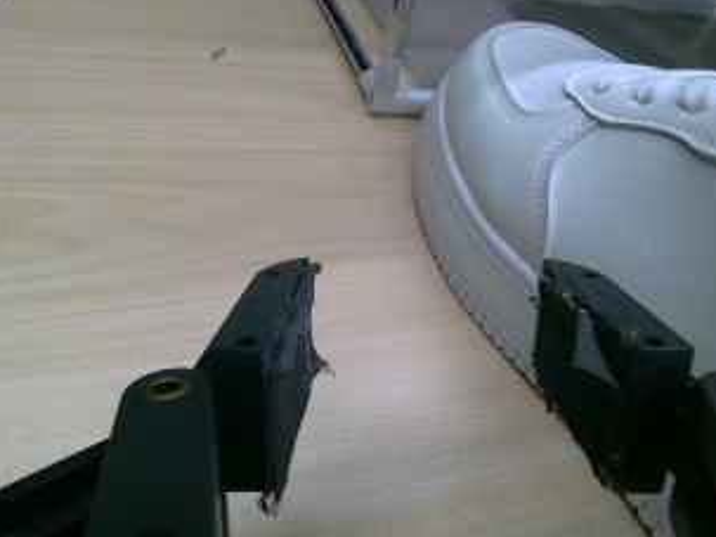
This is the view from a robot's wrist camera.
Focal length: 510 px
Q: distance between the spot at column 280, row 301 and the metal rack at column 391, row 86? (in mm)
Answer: ~189 mm
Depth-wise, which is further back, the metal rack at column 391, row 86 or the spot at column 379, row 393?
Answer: the metal rack at column 391, row 86
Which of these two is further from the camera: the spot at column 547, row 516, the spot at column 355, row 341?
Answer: the spot at column 355, row 341
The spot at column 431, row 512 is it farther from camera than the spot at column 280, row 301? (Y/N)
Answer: Y
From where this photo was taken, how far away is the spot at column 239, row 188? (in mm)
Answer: ~204 mm
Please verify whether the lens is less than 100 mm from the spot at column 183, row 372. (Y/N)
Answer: Y
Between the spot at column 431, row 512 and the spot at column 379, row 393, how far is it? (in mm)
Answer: ~35 mm
